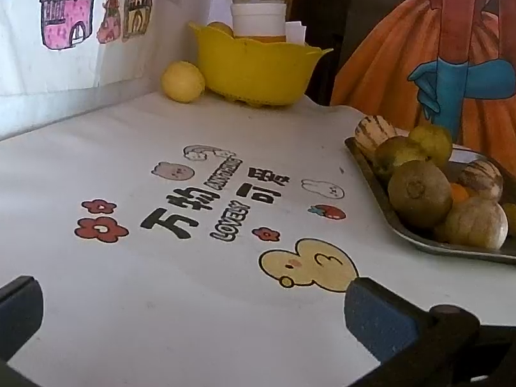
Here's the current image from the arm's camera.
### If the ratio of the length of the large brown fruit at (x=418, y=188) to the length of the yellow bowl at (x=254, y=73) were reported as greater than 1, would that be an error?
a: no
b: yes
b: yes

### Which vertical rule-of-thirds line is the large brown fruit at (x=418, y=188) farther from: right or left?
a: left
b: right
a: left

